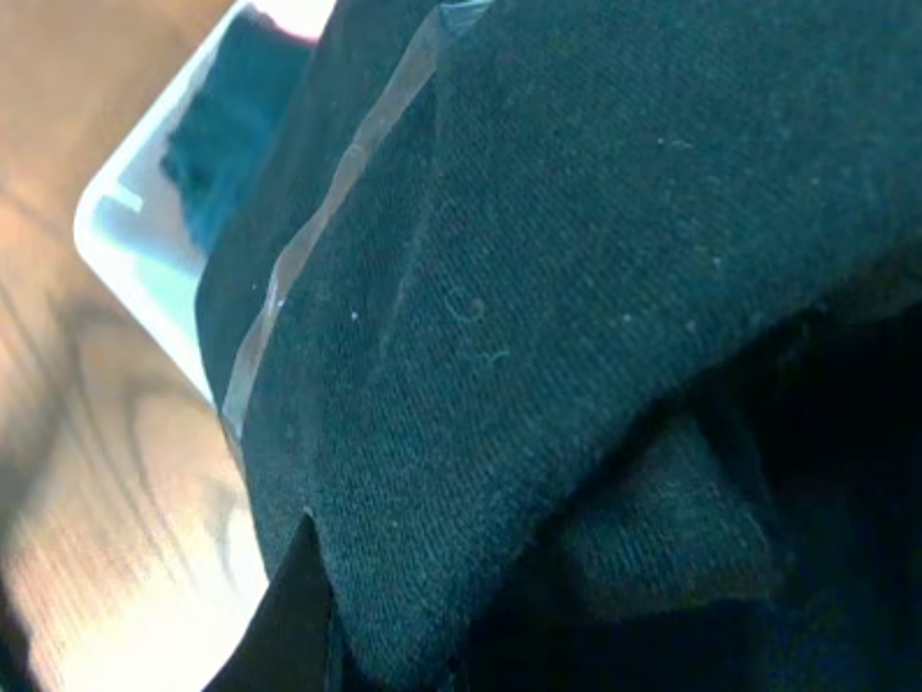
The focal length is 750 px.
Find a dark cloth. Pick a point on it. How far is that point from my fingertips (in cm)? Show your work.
Where the fingertips would meet: at (390, 568), depth ≈ 9.5 cm
Dark cloth: at (221, 137), depth ≈ 35.1 cm
Ahead = object depth − fingertip depth = 35.1 − 9.5 = 25.6 cm
Right of the fingertips ≈ -7.9 cm
Down from the fingertips ≈ -10.7 cm
Total distance = √(ahead² + right² + down²) = √(25.6² + (-7.9)² + (-10.7)²) = 28.8 cm
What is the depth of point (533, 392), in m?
0.072
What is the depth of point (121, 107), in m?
0.612
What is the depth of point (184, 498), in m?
0.456
